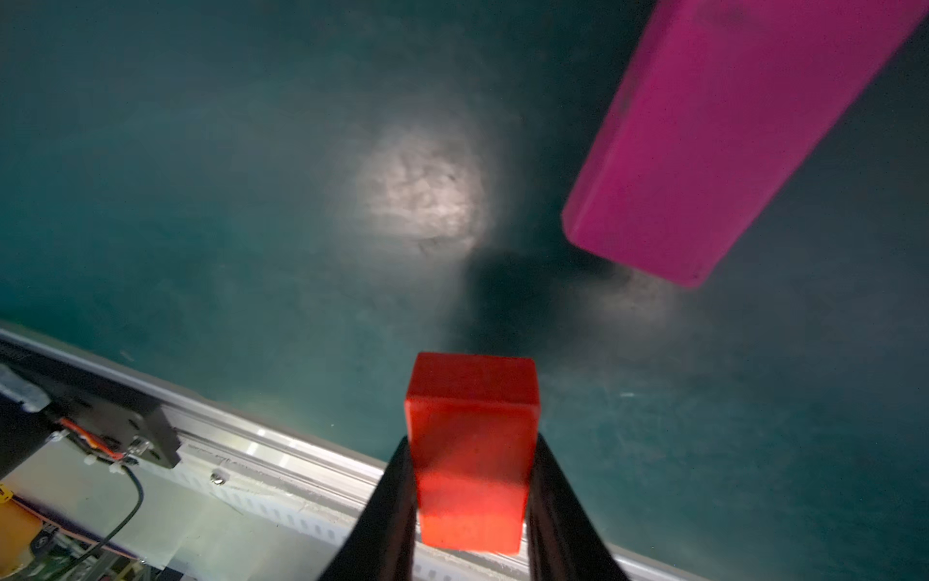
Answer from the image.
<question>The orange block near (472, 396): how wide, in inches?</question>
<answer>1.2 inches</answer>
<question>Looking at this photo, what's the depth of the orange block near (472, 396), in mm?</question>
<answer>74 millimeters</answer>
